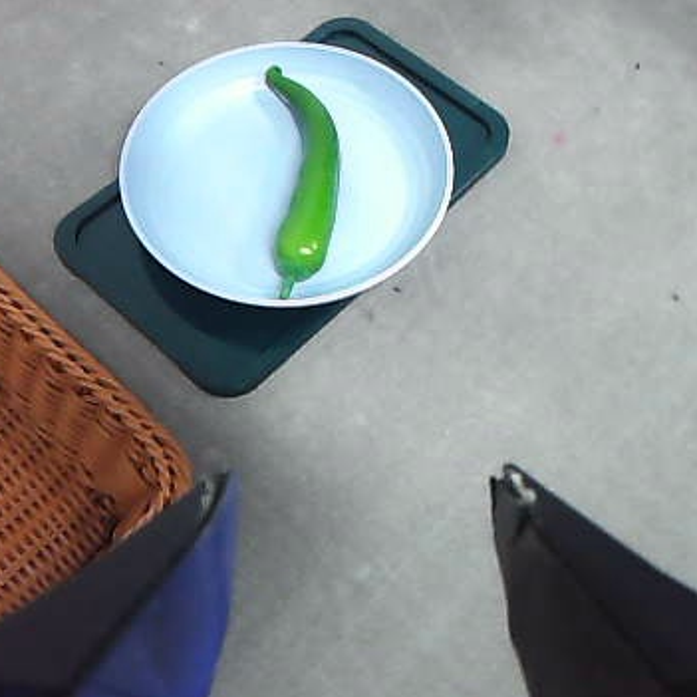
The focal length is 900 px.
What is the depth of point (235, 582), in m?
0.453
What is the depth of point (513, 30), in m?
0.649
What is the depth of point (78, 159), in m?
0.582
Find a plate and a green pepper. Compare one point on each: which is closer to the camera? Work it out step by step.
Plate: pixel (209, 159), depth ≈ 57.7 cm
Green pepper: pixel (302, 243), depth ≈ 51.3 cm
Compare the depths: 51.3 < 57.7
Closer: green pepper
